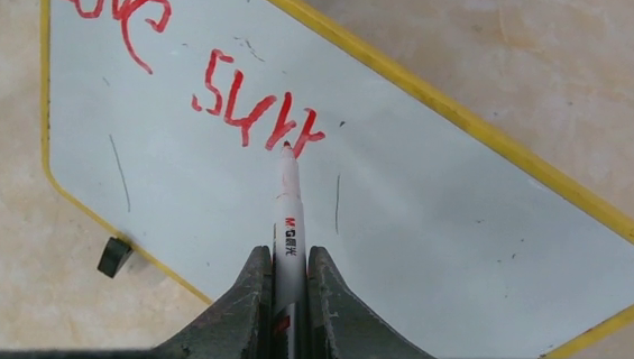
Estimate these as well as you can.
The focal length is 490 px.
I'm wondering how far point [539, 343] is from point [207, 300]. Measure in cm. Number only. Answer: 20.5
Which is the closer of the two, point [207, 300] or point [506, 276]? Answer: point [506, 276]
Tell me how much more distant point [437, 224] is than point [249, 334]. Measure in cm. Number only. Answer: 12.2
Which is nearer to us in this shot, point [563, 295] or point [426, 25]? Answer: point [563, 295]
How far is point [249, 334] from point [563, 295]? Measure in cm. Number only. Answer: 15.2
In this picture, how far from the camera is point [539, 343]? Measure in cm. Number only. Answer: 21.0
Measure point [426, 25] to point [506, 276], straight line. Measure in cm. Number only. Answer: 23.0
